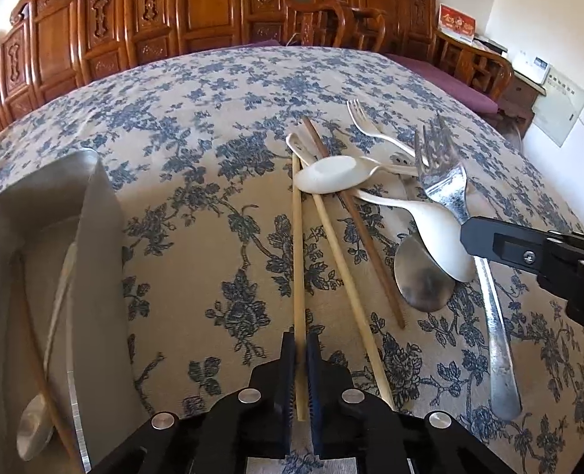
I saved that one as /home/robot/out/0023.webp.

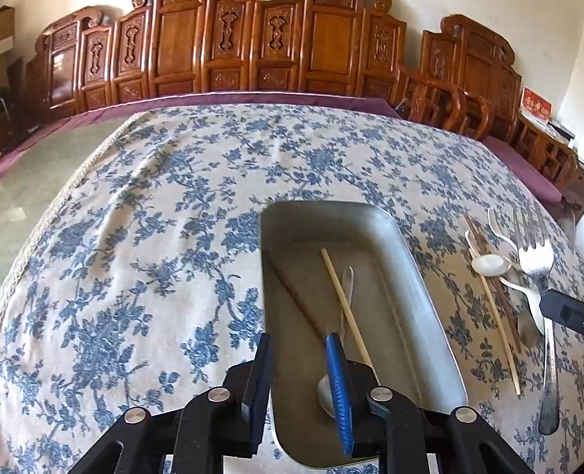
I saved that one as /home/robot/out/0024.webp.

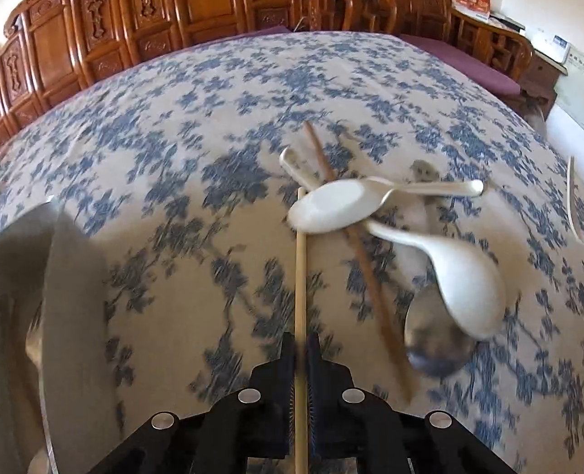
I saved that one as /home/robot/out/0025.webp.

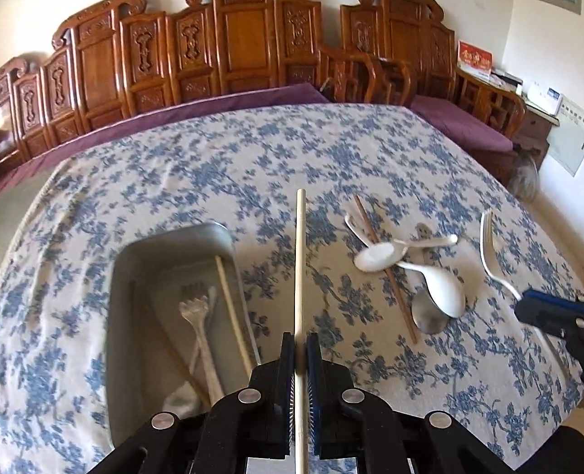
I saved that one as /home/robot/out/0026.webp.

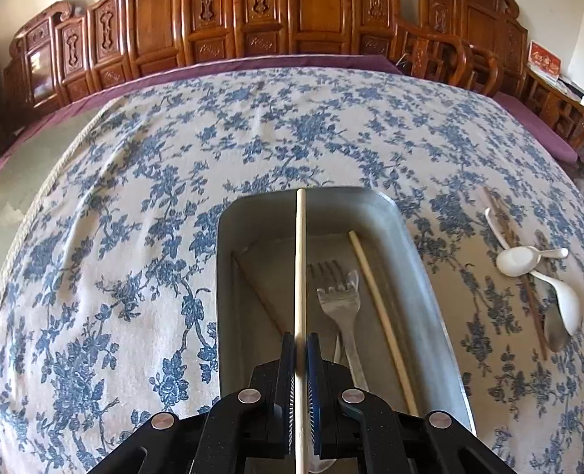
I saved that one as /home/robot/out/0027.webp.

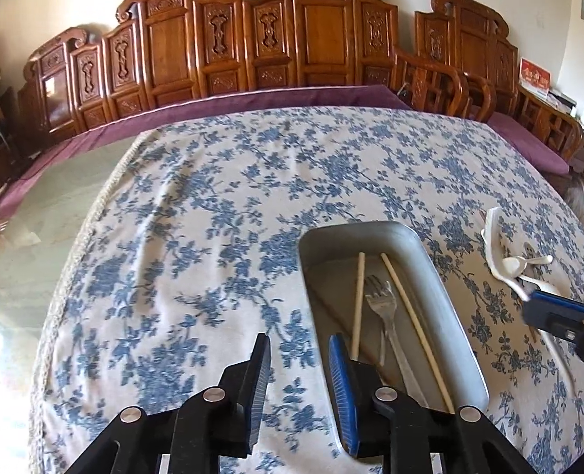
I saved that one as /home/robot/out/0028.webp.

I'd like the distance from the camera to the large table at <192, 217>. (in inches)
14.6
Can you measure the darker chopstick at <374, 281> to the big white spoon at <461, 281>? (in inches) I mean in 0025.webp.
1.8
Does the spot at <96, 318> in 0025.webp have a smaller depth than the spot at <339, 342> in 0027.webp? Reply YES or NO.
YES
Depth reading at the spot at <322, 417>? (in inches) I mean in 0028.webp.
7.6
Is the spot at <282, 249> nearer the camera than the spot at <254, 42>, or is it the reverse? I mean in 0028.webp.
spot at <282, 249>
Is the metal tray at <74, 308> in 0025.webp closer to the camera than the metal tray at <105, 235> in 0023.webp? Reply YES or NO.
YES
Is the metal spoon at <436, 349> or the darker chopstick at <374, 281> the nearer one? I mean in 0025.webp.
metal spoon
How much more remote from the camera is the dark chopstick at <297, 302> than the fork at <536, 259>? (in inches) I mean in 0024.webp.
3.9
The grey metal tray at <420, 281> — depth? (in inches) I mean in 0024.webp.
7.8
